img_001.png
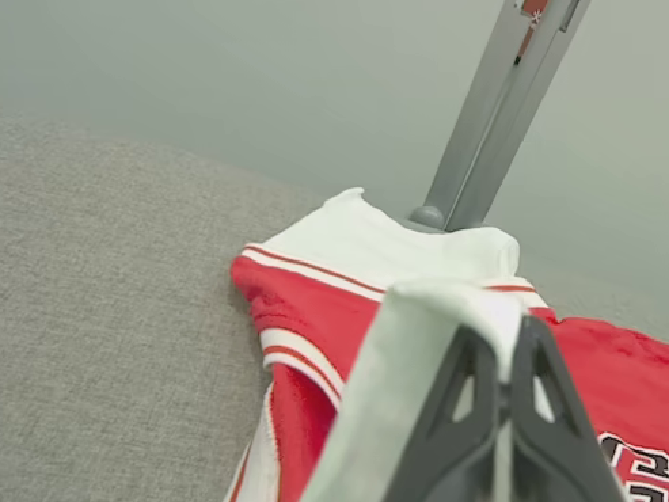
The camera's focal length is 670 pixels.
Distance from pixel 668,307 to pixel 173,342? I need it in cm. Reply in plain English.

About 33.3 cm, straight-line.

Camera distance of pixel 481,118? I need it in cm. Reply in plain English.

Estimated at 69.1 cm.

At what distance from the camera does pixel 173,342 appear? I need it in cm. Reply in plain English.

I'd estimate 27.1 cm.

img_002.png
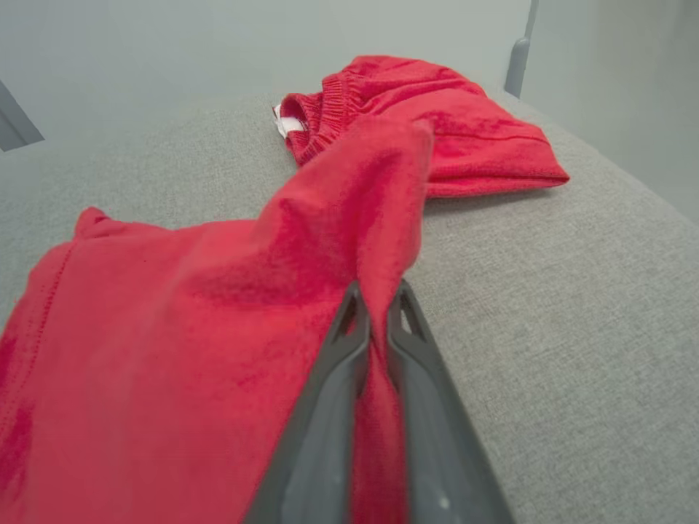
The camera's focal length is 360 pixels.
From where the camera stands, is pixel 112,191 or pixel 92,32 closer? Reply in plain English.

That would be pixel 112,191.

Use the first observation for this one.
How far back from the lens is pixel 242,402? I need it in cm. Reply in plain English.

That's 25.2 cm.

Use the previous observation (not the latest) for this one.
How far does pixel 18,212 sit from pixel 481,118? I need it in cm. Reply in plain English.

It comes to 48.6 cm.

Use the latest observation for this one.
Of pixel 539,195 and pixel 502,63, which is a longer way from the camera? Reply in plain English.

Pixel 502,63 is the farther one.

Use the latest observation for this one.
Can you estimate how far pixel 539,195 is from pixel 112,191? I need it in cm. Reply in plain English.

Around 29.1 cm.

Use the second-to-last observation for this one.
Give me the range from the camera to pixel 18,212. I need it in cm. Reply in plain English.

That's 32.1 cm.

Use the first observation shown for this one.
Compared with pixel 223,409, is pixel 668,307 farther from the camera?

Yes

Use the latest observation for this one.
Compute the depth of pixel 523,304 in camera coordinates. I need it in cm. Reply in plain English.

Approximately 18.2 cm.

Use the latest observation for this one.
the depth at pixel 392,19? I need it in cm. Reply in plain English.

I'd say 64.8 cm.

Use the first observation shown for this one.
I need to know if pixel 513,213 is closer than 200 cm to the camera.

Yes

